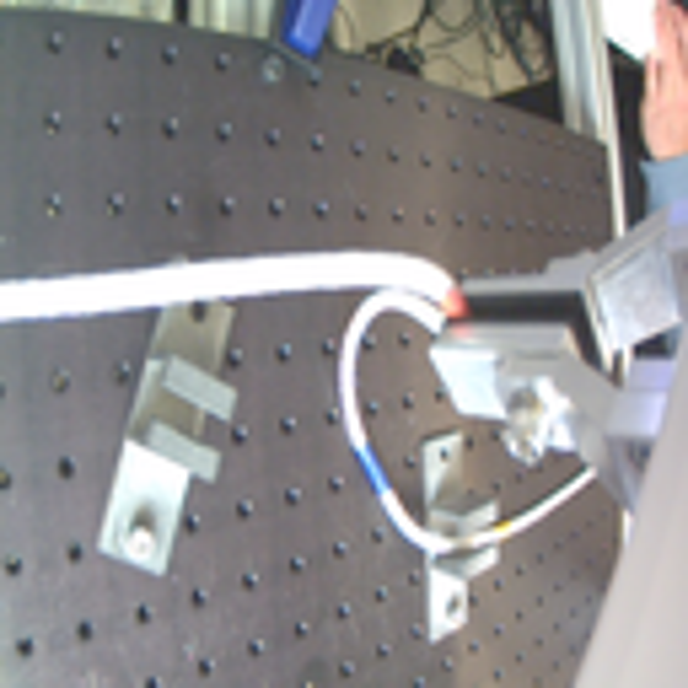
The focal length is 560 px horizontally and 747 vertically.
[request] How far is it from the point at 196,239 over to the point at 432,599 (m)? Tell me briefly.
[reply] Somewhere around 0.194 m.
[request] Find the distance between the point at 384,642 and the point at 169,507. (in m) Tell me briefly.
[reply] Best guess: 0.134 m.
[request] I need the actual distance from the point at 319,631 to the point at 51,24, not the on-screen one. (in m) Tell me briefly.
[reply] Straight line: 0.232 m.
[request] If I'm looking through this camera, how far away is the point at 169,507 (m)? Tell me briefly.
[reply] 0.213 m, roughly.
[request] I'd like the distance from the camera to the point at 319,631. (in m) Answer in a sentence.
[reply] It's 0.258 m away.
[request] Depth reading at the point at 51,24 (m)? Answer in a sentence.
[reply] It's about 0.188 m away.
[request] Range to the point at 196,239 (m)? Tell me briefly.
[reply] Roughly 0.225 m.
